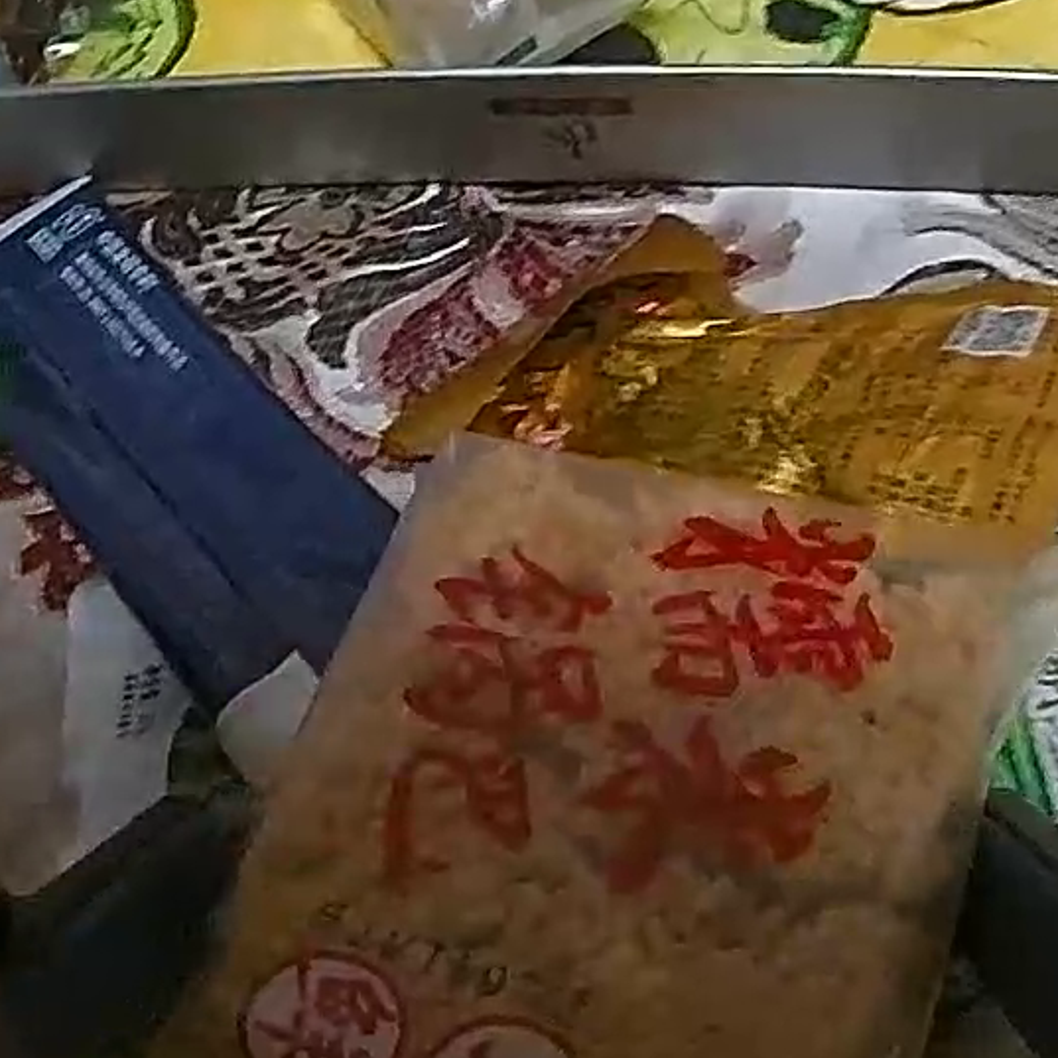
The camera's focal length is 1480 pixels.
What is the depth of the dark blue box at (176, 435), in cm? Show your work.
Real size ≈ 3.6 cm
Endpoints: (75, 523), (252, 369)
Apparent size = √((252 - 75)² + (523 - 369)²) = 235 px
Distance from the camera = focal length × real size / apparent size = 1480 × 3.6 / 235 = 22.7 cm
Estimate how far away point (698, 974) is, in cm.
12.2
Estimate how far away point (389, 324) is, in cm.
24.7
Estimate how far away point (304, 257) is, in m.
0.259
